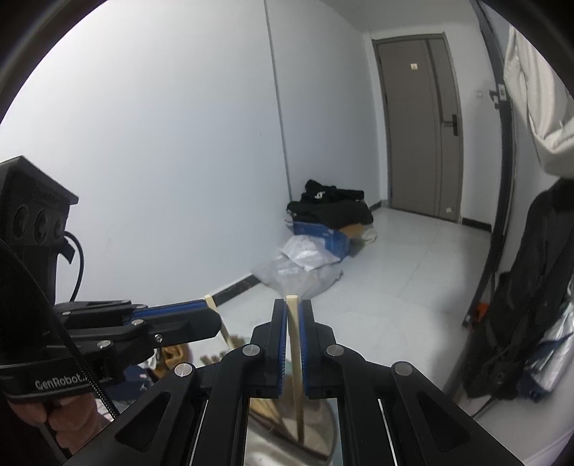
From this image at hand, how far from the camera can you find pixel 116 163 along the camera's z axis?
0.626m

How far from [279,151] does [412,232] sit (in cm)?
131.1

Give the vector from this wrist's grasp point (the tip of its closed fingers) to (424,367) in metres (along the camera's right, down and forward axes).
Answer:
(0.505, 0.423, 0.524)

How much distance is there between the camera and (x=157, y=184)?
788mm

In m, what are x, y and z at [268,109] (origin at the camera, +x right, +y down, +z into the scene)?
(-0.145, -0.786, 1.067)

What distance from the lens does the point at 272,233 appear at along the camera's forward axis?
133.3 centimetres

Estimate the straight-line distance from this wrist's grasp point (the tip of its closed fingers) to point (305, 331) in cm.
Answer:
3.3

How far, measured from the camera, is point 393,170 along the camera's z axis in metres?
2.166

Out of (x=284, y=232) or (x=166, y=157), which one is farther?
(x=284, y=232)

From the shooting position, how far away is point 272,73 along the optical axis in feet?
3.263

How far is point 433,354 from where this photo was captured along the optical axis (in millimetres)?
691

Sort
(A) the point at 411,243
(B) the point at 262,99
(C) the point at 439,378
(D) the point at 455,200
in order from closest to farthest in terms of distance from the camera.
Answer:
(C) the point at 439,378, (B) the point at 262,99, (A) the point at 411,243, (D) the point at 455,200

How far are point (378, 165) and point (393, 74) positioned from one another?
1.082 meters

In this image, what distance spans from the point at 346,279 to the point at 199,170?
3.239 feet

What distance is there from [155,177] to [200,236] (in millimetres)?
363

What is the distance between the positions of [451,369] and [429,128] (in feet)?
6.907

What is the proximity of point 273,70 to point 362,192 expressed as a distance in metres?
1.059

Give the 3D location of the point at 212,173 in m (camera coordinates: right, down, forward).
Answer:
(-0.385, -0.356, 0.961)

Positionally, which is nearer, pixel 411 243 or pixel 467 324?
pixel 467 324

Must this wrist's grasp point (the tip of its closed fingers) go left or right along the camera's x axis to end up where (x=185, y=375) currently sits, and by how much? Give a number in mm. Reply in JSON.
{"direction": "left", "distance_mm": 39}

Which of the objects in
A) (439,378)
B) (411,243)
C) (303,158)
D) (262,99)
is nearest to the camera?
(439,378)

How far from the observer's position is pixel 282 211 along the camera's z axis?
1352 millimetres

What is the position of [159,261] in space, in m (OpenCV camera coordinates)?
(-0.615, 0.058, 0.877)

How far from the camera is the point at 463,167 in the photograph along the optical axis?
5.165ft

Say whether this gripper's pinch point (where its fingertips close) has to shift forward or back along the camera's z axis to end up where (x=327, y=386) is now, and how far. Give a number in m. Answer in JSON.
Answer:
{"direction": "back", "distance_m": 0.062}

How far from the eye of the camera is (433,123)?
159.9cm

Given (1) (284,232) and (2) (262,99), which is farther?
(1) (284,232)
